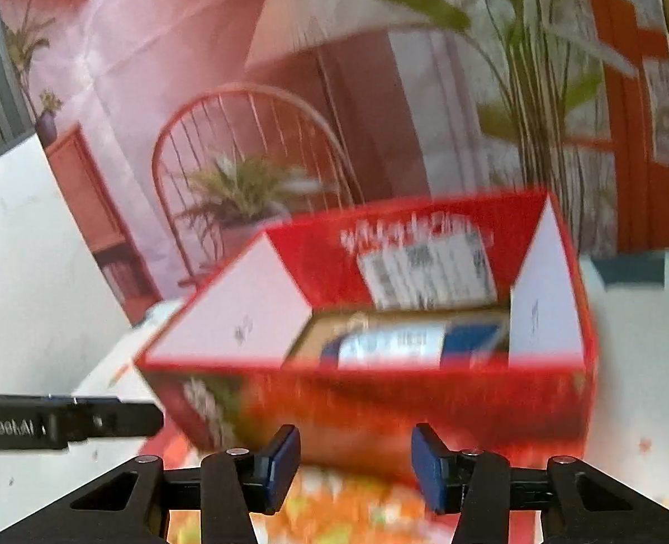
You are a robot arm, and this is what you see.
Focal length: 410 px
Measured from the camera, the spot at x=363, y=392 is 208 millimeters away.
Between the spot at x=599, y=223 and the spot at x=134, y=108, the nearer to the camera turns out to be the spot at x=599, y=223.
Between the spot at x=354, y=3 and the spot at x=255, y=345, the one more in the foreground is the spot at x=255, y=345.
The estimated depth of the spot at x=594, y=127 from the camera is 465 millimeters.
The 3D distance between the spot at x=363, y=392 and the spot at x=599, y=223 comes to 504 millimeters.
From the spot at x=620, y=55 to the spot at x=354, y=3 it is 362 millimeters.
